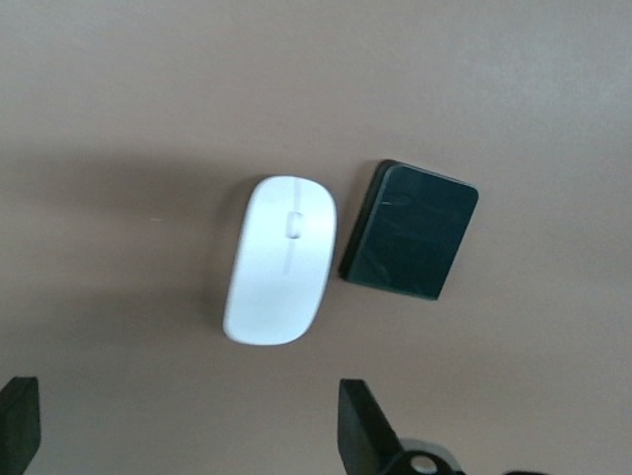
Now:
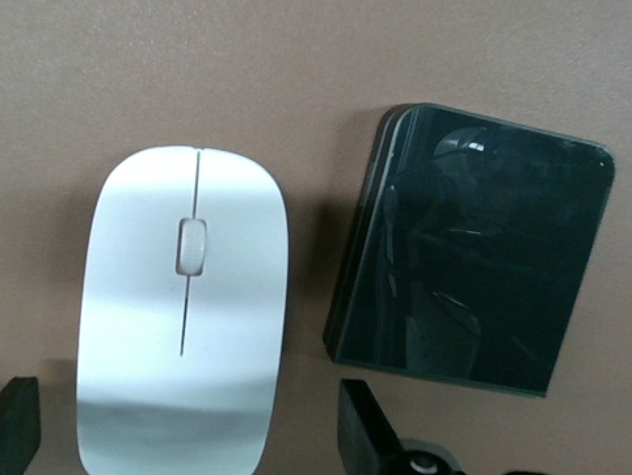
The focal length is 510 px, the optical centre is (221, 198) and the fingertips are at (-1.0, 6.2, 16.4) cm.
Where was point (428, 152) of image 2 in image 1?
[399, 186]
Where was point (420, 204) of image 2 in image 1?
[392, 210]
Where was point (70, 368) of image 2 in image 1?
[219, 277]
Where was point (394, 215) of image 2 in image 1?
[380, 214]
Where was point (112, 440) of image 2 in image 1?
[244, 313]
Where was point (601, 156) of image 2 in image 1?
[472, 191]
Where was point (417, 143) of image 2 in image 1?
[394, 181]
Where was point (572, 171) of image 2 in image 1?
[459, 197]
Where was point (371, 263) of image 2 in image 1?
[369, 235]
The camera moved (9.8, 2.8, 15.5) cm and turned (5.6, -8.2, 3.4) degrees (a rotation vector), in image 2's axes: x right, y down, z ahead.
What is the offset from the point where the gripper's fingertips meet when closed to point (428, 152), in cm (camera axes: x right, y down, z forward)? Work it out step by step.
In image 1: (399, 186)
Lens distortion: small
Corrected for the turn = (399, 186) rotated by (-5.6, 8.2, -3.4) degrees = (487, 223)
Parallax in y = 223 − 152 = 71 px
Pixels from centre = 223 − 198 = 25 px
Depth = (focal length × move down − pixels from centre × move ahead) / parallax = (510 × 2.8 − 25 × 15.5) / 71 = (1428 − 387.5) / 71 = 1040.5 / 71 = 14.7 cm
Right of the camera = (x − centre x) × depth / focal length = (428 − 221) × 14.7 / 510 = 6.0 cm
Down from the camera = (y − centre y) × depth / focal length = (152 − 198) × 14.7 / 510 = -1.3 cm
Offset = (right, down, depth) − fingertips = (6.0, -1.3, 14.7) − (-1.0, 6.2, 16.4) = (7.0, -7.5, -1.7) cm
Would the fingertips close on that exact spot? no
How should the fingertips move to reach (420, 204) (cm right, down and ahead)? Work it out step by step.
In image 1: (392, 210)
Lens distortion: small
Corrected for the turn = (392, 210) rotated by (-5.6, 8.2, -3.4) degrees = (481, 249)
Parallax in x = 481 − 420 = 61 px
Pixels from centre = 481 − 221 = 260 px
Depth = (focal length × move right − pixels from centre × move ahead) / parallax = (510 × 9.8 − 260 × 15.5) / 61 = (4998 − 4030) / 61 = 968 / 61 = 15.9 cm
Right of the camera = (x − centre x) × depth / focal length = (420 − 221) × 15.9 / 510 = 6.2 cm
Down from the camera = (y − centre y) × depth / focal length = (204 − 198) × 15.9 / 510 = 0.2 cm
Offset = (right, down, depth) − fingertips = (6.2, 0.2, 15.9) − (-1.0, 6.2, 16.4) = (7.2, -6.0, -0.5) cm
Would the fingertips close on that exact spot? no
